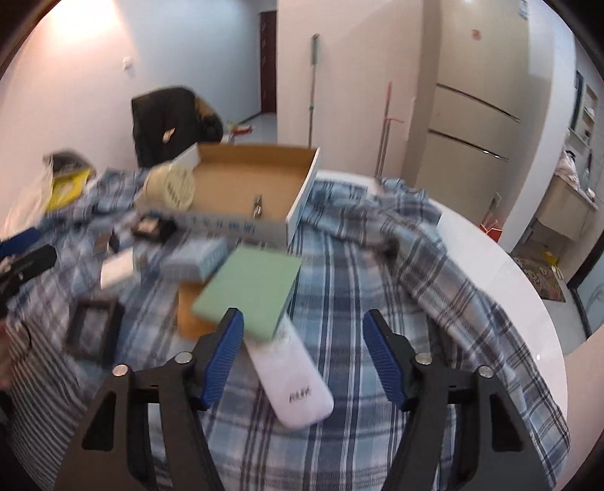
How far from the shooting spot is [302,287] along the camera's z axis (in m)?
0.222

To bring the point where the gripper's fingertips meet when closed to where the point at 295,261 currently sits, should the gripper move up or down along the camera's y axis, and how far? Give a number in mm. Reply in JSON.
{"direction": "up", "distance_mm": 28}

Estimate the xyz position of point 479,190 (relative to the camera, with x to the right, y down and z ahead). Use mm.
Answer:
(1004, -345, 987)

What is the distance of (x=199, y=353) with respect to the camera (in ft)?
0.248

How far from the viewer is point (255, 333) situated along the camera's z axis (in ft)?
0.518

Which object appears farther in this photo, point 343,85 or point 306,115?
point 306,115

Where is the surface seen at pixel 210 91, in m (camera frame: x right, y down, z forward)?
(-1.155, -2.057, 2.285)

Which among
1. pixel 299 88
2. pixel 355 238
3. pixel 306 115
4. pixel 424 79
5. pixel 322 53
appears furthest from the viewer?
pixel 306 115

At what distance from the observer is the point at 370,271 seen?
234 millimetres

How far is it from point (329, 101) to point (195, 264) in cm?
154.9

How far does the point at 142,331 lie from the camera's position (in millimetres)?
175

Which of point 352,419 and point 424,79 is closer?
point 352,419

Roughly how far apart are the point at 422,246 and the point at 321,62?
153.9 centimetres

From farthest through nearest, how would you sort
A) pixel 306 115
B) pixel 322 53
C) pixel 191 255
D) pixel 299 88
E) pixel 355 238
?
pixel 306 115 → pixel 299 88 → pixel 322 53 → pixel 355 238 → pixel 191 255

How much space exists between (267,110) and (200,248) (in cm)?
446.0

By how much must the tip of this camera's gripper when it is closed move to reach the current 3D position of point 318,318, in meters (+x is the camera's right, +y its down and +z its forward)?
(0.015, 0.022, 0.069)

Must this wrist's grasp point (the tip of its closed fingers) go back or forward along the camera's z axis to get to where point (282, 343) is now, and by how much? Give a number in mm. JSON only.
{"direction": "forward", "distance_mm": 35}

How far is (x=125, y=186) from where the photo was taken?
1.111 ft

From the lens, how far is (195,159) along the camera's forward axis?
385 mm

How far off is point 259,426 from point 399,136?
1.677 m

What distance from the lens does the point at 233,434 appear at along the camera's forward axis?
12.3 centimetres

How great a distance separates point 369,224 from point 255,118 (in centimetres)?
413.3

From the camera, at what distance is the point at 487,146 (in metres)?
0.807

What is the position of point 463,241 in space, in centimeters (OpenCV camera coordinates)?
(24.1, -1.7, 28.4)

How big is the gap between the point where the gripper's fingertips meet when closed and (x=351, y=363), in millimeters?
76

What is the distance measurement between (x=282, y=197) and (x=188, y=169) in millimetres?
143

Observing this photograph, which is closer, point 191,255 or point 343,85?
point 191,255
